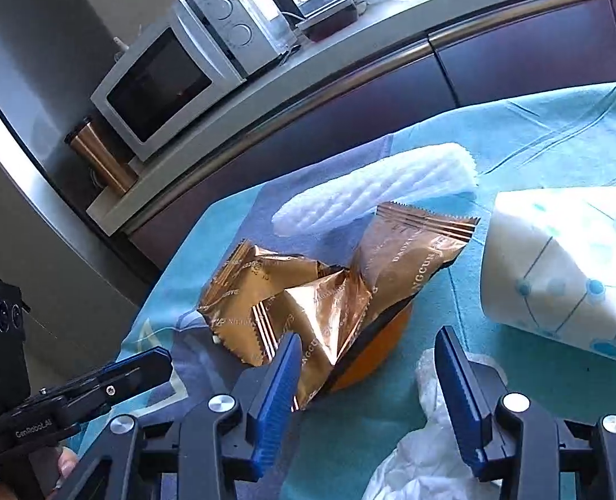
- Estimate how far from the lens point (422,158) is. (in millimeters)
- 148 mm
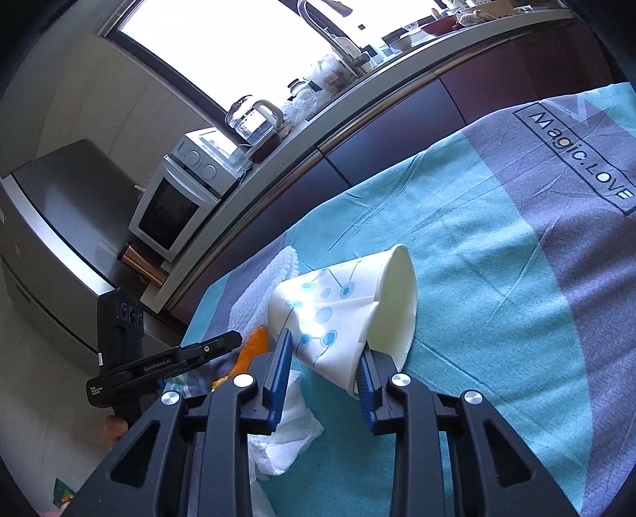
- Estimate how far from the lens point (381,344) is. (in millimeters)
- 112 mm
